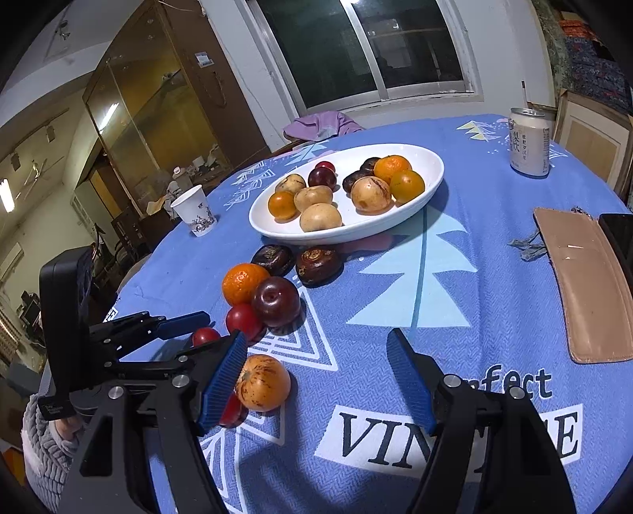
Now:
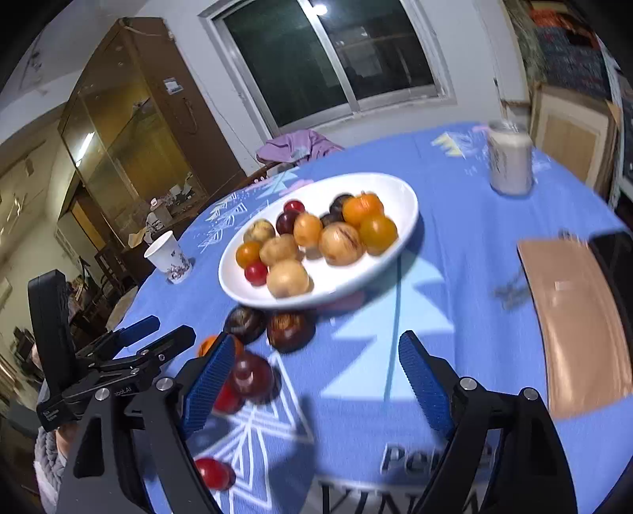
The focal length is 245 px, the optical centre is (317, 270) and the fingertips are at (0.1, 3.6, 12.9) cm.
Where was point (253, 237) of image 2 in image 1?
[285, 188]
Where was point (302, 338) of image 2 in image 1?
[331, 271]
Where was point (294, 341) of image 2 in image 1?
[323, 273]
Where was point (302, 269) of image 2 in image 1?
[336, 209]
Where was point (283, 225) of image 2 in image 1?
[315, 180]
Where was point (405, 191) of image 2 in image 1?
[433, 156]
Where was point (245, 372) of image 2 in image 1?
[272, 293]
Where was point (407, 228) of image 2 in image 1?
[434, 184]
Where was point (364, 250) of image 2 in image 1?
[393, 201]
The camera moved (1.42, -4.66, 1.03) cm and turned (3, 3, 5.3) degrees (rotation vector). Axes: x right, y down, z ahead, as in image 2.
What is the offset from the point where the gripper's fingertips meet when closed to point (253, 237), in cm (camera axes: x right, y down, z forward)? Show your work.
In image 1: (285, 188)
Lens distortion: too large to triangulate
Depth by eye ≈ 31.3 cm
Right of the camera ≈ -8.5 cm
Down from the camera ≈ -4.3 cm
From the fingertips = (right, down, depth) − fingertips = (-8.5, -4.3, 31.3) − (0.1, 3.6, 12.9) = (-8.6, -7.9, 18.4) cm
Between the fingers? no
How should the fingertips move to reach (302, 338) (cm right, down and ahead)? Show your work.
In image 1: (331, 271)
Lens distortion: small
Corrected for the turn = (331, 271) rotated by (-3, -3, -5.3) degrees = (319, 283)
Shift in y = 283 − 338 = -55 px
Pixels from centre = 283 − 270 = 13 px
Depth = (focal length × move down − pixels from centre × move ahead) ÷ shift = (245 × (-4.66) − 13 × 1.03) ÷ (-55) = (-1141.7 − 13.39) ÷ (-55) = -1155.09 ÷ (-55) = 21.0 cm
Right of the camera ≈ -1.3 cm
Down from the camera ≈ 6.0 cm
From the fingertips = (right, down, depth) − fingertips = (-1.3, 6.0, 21.0) − (0.1, 3.6, 12.9) = (-1.4, 2.4, 8.1) cm
Between the fingers? no
